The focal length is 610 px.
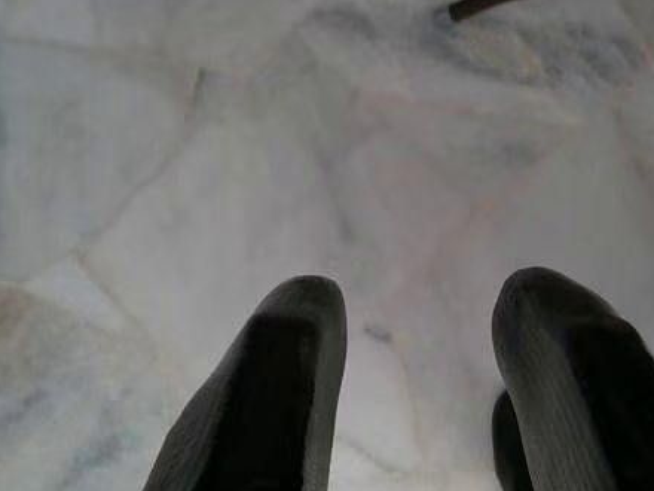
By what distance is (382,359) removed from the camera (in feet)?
2.237

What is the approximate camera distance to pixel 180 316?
0.739 m

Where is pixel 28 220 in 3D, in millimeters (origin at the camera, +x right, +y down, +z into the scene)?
(-381, -31, 818)

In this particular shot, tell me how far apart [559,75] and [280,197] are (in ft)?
1.154

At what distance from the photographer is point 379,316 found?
0.688 m

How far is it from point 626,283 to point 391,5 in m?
0.427

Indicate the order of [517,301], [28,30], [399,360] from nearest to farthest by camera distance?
[517,301], [399,360], [28,30]

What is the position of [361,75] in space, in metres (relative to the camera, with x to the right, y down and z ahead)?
(0.042, -0.203, 0.733)

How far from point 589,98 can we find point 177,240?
0.508 metres

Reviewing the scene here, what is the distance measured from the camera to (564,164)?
666 mm

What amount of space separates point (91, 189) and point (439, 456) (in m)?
0.539

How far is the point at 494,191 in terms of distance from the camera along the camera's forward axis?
26.69 inches

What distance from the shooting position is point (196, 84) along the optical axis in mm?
796

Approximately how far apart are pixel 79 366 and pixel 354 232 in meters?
0.372

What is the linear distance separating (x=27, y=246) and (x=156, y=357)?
232 mm

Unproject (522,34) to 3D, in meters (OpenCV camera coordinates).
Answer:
(0.227, -0.244, 0.695)

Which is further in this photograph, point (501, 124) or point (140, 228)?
point (140, 228)

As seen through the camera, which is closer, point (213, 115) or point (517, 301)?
point (517, 301)

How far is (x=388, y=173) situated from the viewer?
2.315ft

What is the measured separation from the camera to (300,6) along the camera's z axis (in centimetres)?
77.9

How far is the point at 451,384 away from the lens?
66.2cm

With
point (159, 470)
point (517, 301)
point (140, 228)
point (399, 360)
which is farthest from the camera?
point (140, 228)

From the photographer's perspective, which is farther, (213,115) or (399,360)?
(213,115)
